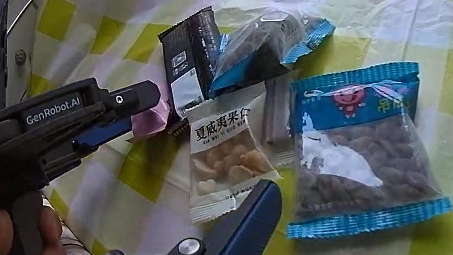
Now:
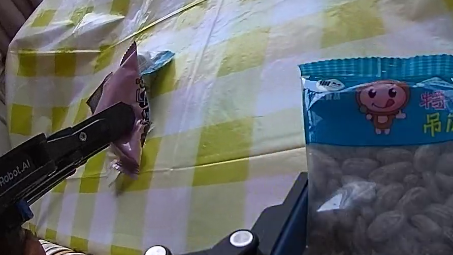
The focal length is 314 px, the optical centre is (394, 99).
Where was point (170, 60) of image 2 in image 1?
[328, 35]
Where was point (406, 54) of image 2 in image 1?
out of view
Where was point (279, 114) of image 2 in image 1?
out of view
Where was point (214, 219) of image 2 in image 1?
out of view
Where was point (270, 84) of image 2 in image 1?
out of view
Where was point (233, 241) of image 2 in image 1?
on the gripper
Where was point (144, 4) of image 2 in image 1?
out of view
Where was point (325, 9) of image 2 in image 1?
out of view
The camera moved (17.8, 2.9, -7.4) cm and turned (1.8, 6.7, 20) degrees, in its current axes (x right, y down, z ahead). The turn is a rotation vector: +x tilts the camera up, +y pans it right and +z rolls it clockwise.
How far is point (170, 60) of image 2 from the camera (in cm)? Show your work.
Match in image 1: (328, 35)
Lens distortion: too large to triangulate
Estimated depth ≈ 30.2 cm
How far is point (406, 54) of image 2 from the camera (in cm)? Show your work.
Match in image 1: out of view, so can't triangulate
Estimated depth ≈ 23.8 cm
